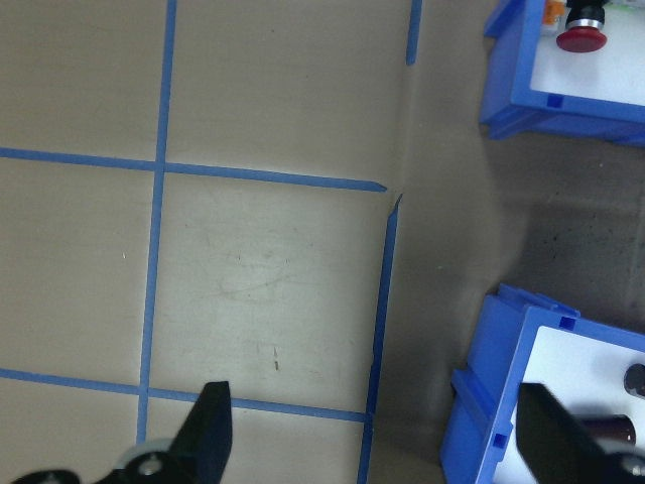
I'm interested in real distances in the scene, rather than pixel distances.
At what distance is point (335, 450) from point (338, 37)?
407 millimetres

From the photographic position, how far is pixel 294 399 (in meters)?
0.472

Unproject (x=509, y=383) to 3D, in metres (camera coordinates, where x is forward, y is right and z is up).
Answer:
(0.346, 0.136, -0.105)

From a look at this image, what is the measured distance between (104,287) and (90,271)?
0.022m

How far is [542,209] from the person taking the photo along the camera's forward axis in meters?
0.444

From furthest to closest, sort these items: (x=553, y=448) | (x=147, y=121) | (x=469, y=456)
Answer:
(x=147, y=121), (x=469, y=456), (x=553, y=448)

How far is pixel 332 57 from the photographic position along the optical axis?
0.448m

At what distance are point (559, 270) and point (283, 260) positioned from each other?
0.267 m

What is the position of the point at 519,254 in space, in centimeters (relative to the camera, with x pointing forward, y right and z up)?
(44.8, 18.5, -1.2)

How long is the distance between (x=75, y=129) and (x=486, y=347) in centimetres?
44.9

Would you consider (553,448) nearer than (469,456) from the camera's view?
Yes

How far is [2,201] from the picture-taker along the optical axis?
47.7 centimetres

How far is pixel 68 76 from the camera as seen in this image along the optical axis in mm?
464

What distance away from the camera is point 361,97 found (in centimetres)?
44.8

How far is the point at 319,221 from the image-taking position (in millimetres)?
458

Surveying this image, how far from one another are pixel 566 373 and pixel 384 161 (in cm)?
26.4

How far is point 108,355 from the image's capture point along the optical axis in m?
0.481

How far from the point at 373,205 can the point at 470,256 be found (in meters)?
0.106

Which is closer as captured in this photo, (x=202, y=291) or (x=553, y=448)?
(x=553, y=448)

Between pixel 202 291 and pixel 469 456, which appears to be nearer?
pixel 469 456

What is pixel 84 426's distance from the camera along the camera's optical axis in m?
0.489

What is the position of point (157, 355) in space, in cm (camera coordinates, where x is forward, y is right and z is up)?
(47.8, -17.3, -11.6)

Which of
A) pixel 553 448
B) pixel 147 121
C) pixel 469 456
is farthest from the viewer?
pixel 147 121
